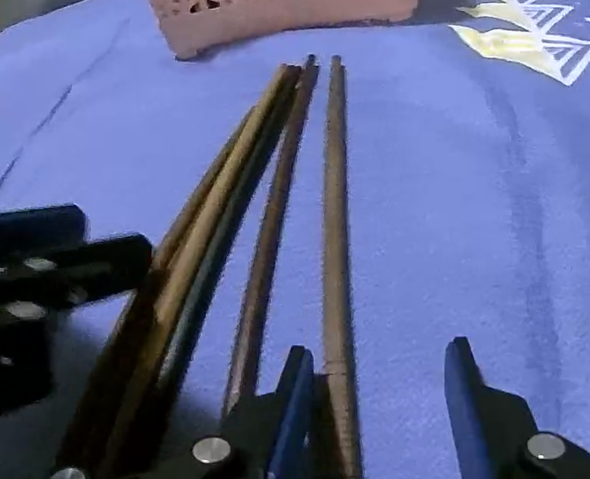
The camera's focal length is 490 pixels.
Query: Can you tell me which is farther away, point (501, 424) or point (423, 469)?
Result: Point (423, 469).
Query: Estimate how far point (501, 424) lies from point (442, 190) in the physical scene.
Result: About 9.8 cm.
Query: As seen in the photo, which lies farther from the camera: point (419, 132) or point (554, 264)?
Result: Point (419, 132).
Query: What's the distance from my viewpoint to point (442, 190)?
Result: About 16.4 cm.
Query: Where along the depth axis is point (414, 254), counting from the camera?
Result: About 15.0 cm.
Query: Depth estimate for point (305, 54), please.
Result: About 24.4 cm.
